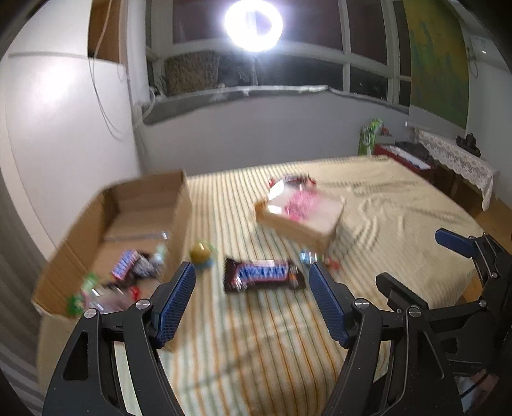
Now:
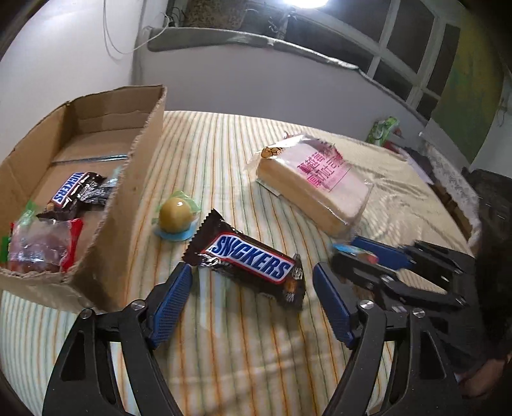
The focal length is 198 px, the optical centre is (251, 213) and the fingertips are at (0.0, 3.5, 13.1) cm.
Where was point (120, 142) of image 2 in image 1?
[156, 220]
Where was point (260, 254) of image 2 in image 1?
[267, 268]
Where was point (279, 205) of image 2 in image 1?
[276, 238]
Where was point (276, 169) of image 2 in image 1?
[267, 215]
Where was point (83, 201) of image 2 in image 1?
[138, 275]
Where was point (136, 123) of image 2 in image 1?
[166, 201]
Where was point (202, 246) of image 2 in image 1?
[230, 277]
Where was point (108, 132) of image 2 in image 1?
[144, 210]
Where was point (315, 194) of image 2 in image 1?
[295, 224]
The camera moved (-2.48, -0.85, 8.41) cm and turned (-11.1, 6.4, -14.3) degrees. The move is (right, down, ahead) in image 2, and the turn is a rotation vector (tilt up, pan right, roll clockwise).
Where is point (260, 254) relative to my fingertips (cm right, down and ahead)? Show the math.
In image 1: (267, 268)
Lens distortion: small
With the camera's turn undone = (267, 268) rotated by (11.1, -6.4, 14.3) degrees = (236, 228)
Shift in y = 228 − 254 = -26 px
Pixels from centre = 228 − 213 = 15 px
Depth = (focal length × move down − pixels from centre × move ahead) / shift = (198 × (-0.85) − 15 × 8.41) / (-26) = (-168.3 − 126.15) / (-26) = -294.45 / (-26) = 11.3 cm
Right of the camera = (x − centre x) × depth / focal length = (260 − 251) × 11.3 / 198 = 0.5 cm
Down from the camera = (y − centre y) × depth / focal length = (254 − 213) × 11.3 / 198 = 2.3 cm
Offset = (right, down, depth) − fingertips = (0.5, 2.3, 11.3) − (0.0, 3.5, 13.1) = (0.5, -1.2, -1.8) cm
Is that point where the fingertips would close? maybe
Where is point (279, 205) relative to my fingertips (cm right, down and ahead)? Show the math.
In image 1: (276, 238)
Lens distortion: small
With the camera's turn undone = (276, 238) rotated by (11.1, -6.4, 14.3) degrees = (252, 202)
Shift in x = 252 − 279 = -27 px
Pixels from centre = 252 − 251 = 1 px
Depth = (focal length × move right − pixels from centre × move ahead) / shift = (198 × (-2.48) − 1 × 8.41) / (-27) = (-491.04 − 8.41) / (-27) = -499.45 / (-27) = 18.5 cm
Right of the camera = (x − centre x) × depth / focal length = (279 − 251) × 18.5 / 198 = 2.6 cm
Down from the camera = (y − centre y) × depth / focal length = (205 − 213) × 18.5 / 198 = -0.7 cm
Offset = (right, down, depth) − fingertips = (2.6, -0.7, 18.5) − (0.0, 3.5, 13.1) = (2.6, -4.2, 5.4) cm
Is that point where the fingertips would close? no
